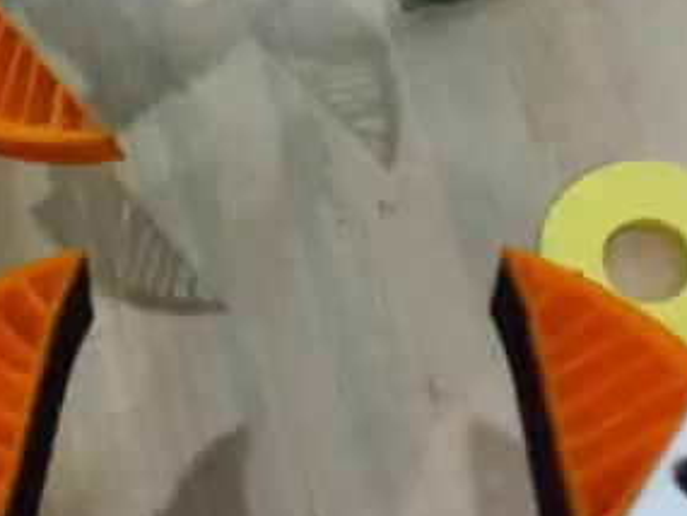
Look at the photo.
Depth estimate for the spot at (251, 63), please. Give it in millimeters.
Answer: Somewhere near 433 millimeters.
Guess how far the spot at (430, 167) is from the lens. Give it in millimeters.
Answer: Somewhere near 412 millimeters.
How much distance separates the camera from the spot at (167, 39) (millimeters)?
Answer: Maybe 440 millimeters.
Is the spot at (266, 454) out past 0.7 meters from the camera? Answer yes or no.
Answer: no
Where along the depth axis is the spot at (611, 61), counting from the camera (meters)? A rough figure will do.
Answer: It's about 0.42 meters away.
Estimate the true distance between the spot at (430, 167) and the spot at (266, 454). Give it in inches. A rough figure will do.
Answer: roughly 6 inches
